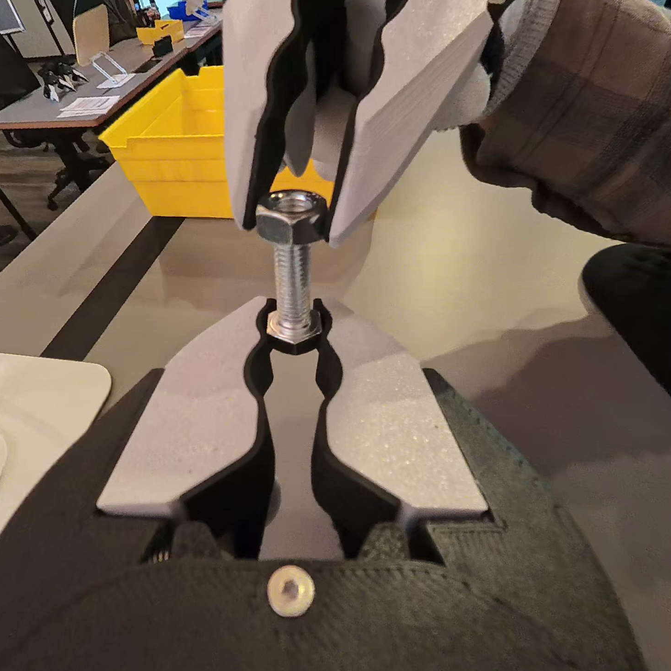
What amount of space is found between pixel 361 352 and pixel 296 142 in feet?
0.259

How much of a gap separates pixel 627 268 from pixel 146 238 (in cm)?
47.6

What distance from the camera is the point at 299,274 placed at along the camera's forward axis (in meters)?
0.097

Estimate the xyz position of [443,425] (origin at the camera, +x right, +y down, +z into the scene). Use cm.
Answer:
(2.2, 1.9, 8.1)

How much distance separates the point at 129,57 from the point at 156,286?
10.080ft

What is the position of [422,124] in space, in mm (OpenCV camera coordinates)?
(19, -49, 89)

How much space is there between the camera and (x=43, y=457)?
250 mm

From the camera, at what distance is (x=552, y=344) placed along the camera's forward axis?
0.311 meters

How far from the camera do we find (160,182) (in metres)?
0.397

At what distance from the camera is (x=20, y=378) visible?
293 millimetres

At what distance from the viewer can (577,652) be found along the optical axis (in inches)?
2.01

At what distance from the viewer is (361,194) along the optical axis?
86 millimetres

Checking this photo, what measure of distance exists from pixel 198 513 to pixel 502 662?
0.047m

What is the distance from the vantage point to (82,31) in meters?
1.829

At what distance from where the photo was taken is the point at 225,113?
0.092m

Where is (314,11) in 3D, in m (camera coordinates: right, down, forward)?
(-0.007, -0.093, 0.105)

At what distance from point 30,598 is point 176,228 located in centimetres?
44.5

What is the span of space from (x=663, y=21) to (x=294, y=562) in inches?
10.84
